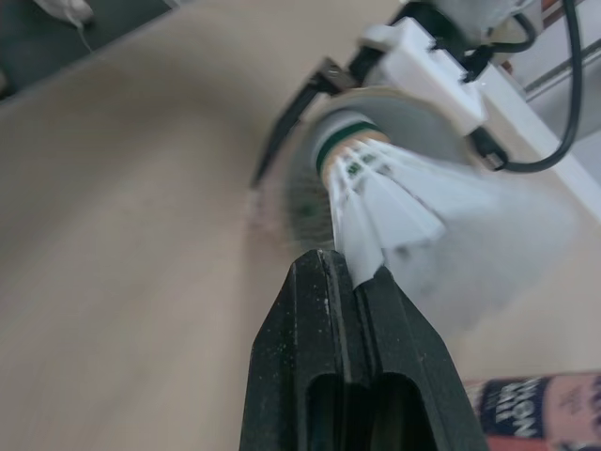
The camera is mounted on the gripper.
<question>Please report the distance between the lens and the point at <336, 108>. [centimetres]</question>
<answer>14.5 cm</answer>
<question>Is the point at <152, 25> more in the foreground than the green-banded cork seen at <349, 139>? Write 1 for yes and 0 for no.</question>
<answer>0</answer>
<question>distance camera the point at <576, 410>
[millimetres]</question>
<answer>185 mm</answer>
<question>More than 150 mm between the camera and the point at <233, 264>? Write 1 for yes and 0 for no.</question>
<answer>1</answer>
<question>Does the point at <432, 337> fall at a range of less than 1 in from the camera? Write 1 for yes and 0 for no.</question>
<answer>0</answer>
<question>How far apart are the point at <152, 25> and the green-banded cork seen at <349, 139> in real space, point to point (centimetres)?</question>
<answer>20.5 cm</answer>
